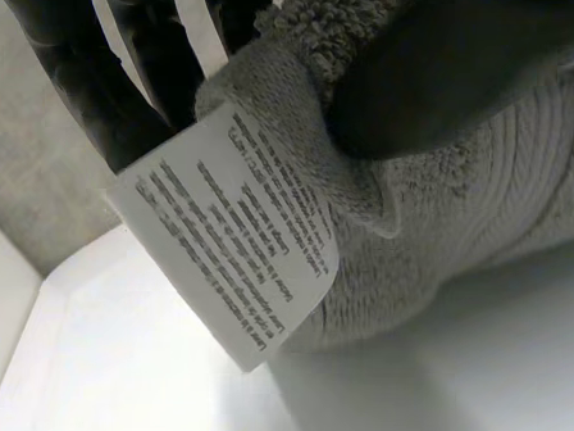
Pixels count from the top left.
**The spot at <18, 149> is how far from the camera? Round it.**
Measured from the camera, the spot at <18, 149> is 27 inches away.

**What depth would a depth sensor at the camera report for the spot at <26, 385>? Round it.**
The depth of the spot at <26, 385> is 18 inches.

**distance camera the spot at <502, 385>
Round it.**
The photo places the spot at <502, 385> at a depth of 9 inches.

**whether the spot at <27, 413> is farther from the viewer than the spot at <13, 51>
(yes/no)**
No.

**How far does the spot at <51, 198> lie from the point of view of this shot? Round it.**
Relative to the camera, the spot at <51, 198> sits at a depth of 28 inches.

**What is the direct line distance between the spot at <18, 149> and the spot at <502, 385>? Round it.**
The distance of the spot at <18, 149> from the spot at <502, 385> is about 26 inches.

